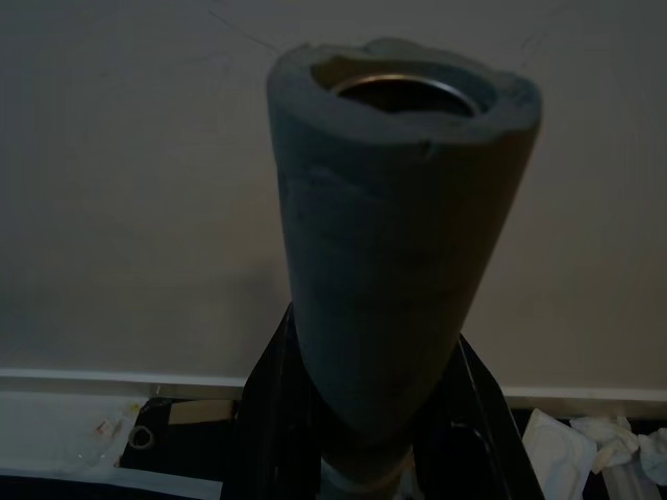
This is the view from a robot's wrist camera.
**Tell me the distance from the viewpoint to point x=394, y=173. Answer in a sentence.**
The estimated depth of point x=394, y=173 from the camera is 2 inches.

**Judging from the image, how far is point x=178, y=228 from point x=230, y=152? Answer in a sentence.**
The real-world distance between point x=178, y=228 and point x=230, y=152 is approximately 5 inches.

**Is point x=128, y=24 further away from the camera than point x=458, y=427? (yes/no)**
Yes

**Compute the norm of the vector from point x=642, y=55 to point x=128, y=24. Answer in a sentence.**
The 3D distance between point x=642, y=55 and point x=128, y=24 comes to 14 inches.

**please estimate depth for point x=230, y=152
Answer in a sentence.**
In this image, the depth of point x=230, y=152 is roughly 15 inches.

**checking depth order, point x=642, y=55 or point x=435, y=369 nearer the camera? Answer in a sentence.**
In the comparison between point x=642, y=55 and point x=435, y=369, the closer to the camera is point x=435, y=369.

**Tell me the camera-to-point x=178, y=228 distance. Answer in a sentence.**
The distance from the camera to point x=178, y=228 is 19 inches.

